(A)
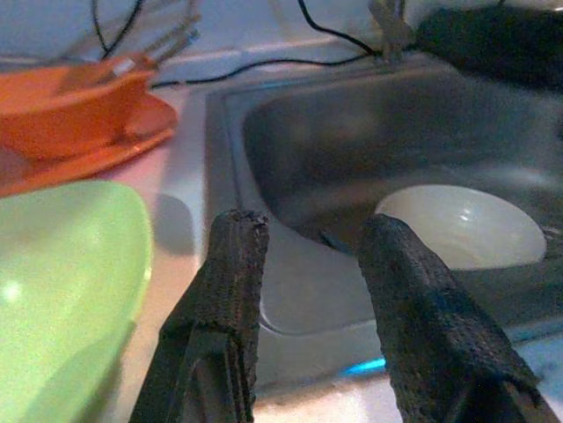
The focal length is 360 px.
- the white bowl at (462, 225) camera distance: 41.7 centimetres
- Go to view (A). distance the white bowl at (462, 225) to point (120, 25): 48.1 centimetres
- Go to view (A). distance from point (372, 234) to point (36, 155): 30.5 centimetres
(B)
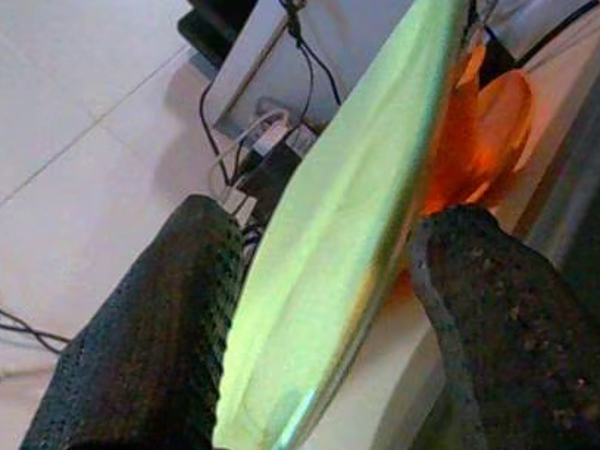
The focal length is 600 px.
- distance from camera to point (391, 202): 11.1 centimetres
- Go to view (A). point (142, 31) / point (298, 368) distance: 46.2 centimetres
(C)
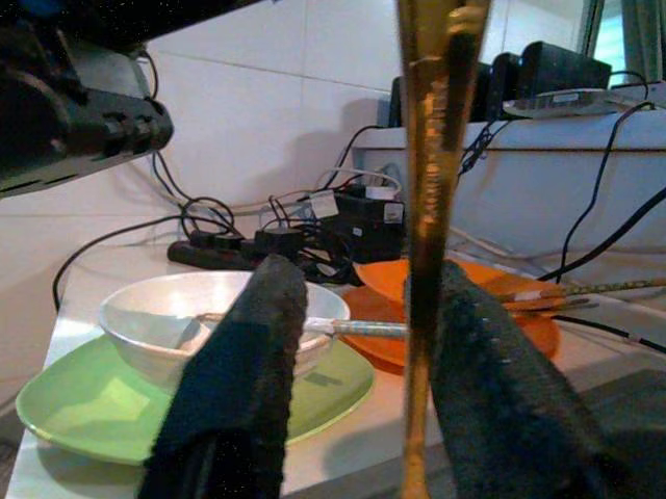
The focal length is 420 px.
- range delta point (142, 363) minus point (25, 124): 16.5 centimetres
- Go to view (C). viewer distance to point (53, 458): 23.8 centimetres
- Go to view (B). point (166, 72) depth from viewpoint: 92.7 centimetres
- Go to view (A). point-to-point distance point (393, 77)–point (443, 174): 17.6 centimetres
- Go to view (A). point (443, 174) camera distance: 54.1 centimetres
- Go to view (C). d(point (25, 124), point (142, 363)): 19.6 centimetres
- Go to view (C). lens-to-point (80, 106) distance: 7.9 centimetres
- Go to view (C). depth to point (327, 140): 87.3 centimetres
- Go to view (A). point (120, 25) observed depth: 43.1 centimetres
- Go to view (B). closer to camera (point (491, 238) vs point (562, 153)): Point (491, 238)
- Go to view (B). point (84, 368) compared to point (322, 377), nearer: Point (84, 368)
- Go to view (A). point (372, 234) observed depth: 9.5 centimetres
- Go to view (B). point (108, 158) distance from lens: 87.4 centimetres
